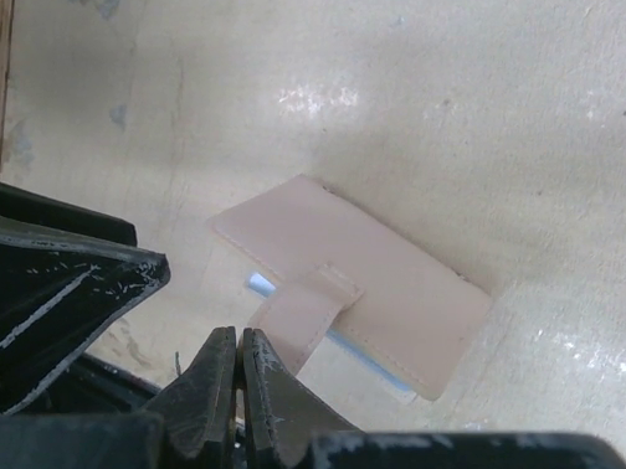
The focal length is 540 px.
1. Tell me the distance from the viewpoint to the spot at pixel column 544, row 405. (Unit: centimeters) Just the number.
25.1
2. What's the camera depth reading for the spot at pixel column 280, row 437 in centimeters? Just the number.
7.4
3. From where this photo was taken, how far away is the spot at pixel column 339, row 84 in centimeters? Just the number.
27.3
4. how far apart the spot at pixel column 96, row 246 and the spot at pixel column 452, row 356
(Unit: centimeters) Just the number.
13.0
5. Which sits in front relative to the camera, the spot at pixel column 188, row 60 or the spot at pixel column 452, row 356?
spot at pixel column 452, row 356
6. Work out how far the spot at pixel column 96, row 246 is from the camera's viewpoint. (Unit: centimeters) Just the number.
17.6
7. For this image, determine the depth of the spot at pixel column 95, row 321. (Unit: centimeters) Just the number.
18.5
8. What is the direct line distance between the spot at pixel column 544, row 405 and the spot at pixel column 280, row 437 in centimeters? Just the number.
21.2
